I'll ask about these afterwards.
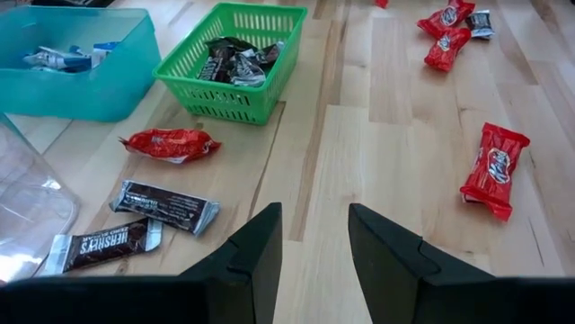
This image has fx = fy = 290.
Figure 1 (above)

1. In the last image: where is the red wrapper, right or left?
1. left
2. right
2
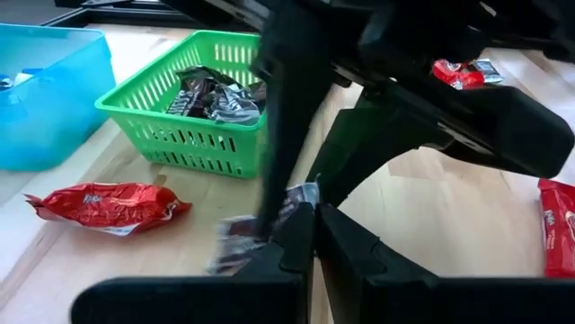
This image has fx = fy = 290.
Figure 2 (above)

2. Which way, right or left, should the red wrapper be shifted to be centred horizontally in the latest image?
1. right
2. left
1
